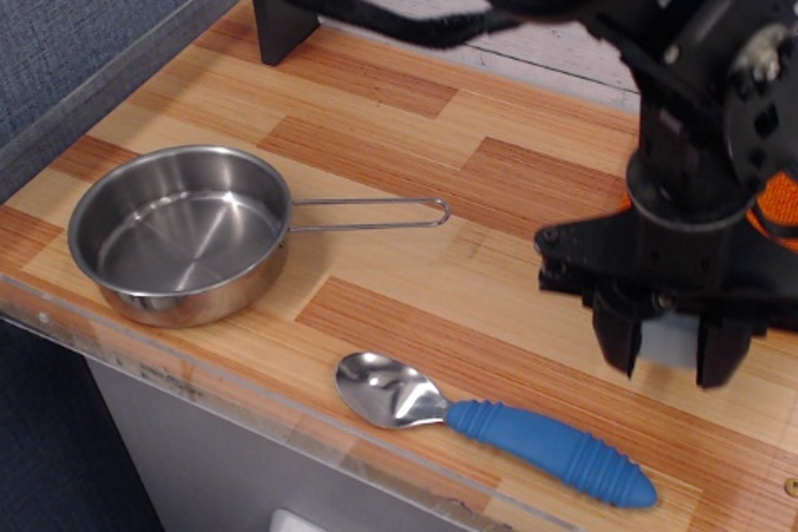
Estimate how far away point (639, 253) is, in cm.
33.6
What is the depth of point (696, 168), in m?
0.28
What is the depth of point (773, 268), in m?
0.34
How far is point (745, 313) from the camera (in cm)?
34.9
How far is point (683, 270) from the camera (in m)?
0.34
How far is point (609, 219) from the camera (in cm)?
36.1
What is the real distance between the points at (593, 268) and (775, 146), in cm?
9.1
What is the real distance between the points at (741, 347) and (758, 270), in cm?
3.2
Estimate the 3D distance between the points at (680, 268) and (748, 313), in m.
0.03
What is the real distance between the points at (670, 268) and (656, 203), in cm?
3.7
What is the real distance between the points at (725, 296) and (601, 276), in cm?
4.4
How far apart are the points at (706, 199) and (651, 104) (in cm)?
3.3
